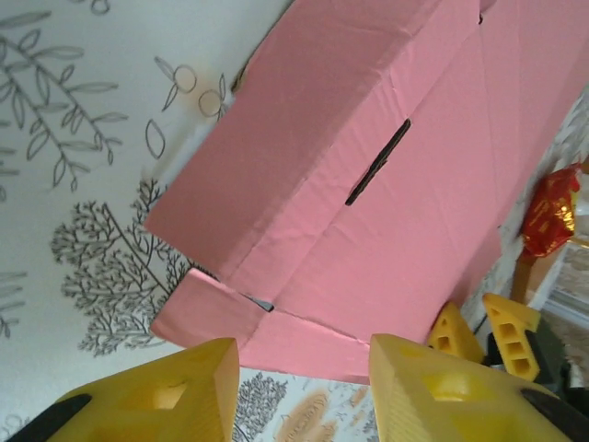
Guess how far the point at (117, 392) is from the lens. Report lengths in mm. 65 millimeters from the camera.
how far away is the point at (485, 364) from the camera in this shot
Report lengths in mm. That's 278 millimeters.
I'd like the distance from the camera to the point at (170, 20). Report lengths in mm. 81 millimeters from the camera.
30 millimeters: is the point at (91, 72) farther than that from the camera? yes
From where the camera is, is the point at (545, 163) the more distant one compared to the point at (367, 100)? yes
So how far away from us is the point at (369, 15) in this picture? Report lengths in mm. Depth: 103 millimeters.
